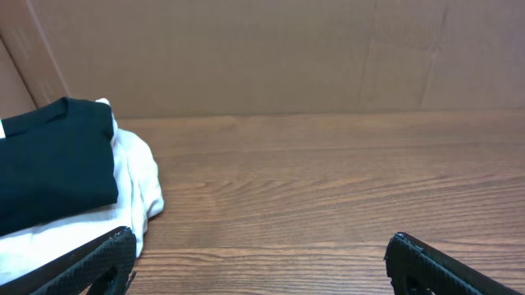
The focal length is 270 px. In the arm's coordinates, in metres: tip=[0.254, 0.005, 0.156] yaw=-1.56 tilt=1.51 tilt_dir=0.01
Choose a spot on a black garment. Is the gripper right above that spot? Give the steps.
Black garment: at (57, 180)
Where the gripper would land: below the image
Gap right in the image: about -0.193 m
Gap up in the image: about 0.133 m
Image right, in the arm's axes = (cos(yaw), sin(yaw)) = (cos(-1.56), sin(-1.56)) = (0.011, -1.000)
Image up, in the arm's axes = (-sin(yaw), cos(yaw)) = (1.000, 0.011)
Move = gap right * image right + gap up * image up = -0.193 * (0.011, -1.000) + 0.133 * (1.000, 0.011) = (0.131, 0.194) m
New position = tip + move = (0.254, 0.005) + (0.131, 0.194) = (0.385, 0.199) m
Distance to move = sqrt(0.131^2 + 0.194^2) = 0.234 m
Lined up (within 0.02 m)? 0.234 >= 0.02, so no
